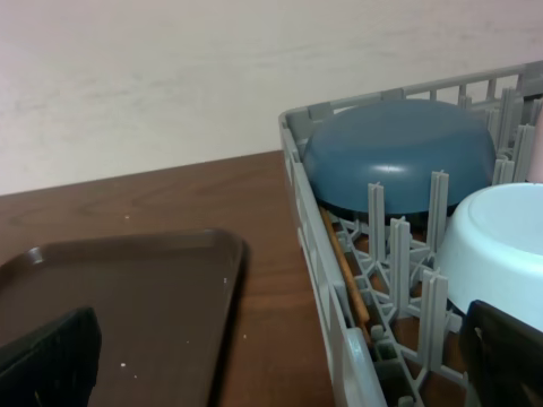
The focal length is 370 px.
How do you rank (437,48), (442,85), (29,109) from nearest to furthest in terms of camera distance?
(442,85)
(437,48)
(29,109)

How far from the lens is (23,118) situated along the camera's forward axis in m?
0.594

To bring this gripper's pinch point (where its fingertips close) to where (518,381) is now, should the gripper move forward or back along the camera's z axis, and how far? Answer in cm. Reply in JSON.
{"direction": "back", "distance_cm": 1.9}

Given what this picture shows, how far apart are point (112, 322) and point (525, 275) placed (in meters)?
0.326

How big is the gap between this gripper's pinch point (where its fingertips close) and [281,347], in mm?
207

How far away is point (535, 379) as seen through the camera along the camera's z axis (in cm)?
7.0

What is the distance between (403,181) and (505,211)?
92mm

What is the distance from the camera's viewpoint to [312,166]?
1.213 ft

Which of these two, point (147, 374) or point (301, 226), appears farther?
point (301, 226)

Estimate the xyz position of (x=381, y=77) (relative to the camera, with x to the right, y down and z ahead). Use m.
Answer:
(0.165, -0.189, 0.545)

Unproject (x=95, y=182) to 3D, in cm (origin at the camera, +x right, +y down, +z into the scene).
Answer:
(-30.6, -3.7, 64.0)

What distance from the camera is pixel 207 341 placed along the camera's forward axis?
0.302 m

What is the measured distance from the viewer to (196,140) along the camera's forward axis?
1.997 ft

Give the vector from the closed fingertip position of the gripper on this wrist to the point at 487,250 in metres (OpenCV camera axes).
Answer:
(0.123, -0.007, 0.114)

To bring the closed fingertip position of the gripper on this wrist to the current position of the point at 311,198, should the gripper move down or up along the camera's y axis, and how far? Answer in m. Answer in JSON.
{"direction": "up", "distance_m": 0.038}

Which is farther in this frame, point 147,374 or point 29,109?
point 29,109

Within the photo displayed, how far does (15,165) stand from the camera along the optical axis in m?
0.639

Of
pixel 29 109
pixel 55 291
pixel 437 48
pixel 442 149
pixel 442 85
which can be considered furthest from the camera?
pixel 29 109

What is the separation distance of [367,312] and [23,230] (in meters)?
0.512

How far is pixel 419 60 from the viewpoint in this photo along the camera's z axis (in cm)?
53.3

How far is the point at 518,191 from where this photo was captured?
24.6 centimetres

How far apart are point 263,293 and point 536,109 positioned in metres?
0.406

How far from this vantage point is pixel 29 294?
397mm

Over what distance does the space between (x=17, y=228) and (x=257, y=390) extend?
47.3 cm

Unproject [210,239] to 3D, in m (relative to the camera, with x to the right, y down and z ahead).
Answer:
(-0.069, 0.041, 0.424)

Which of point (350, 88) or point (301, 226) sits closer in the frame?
point (301, 226)

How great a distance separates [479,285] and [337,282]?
88mm
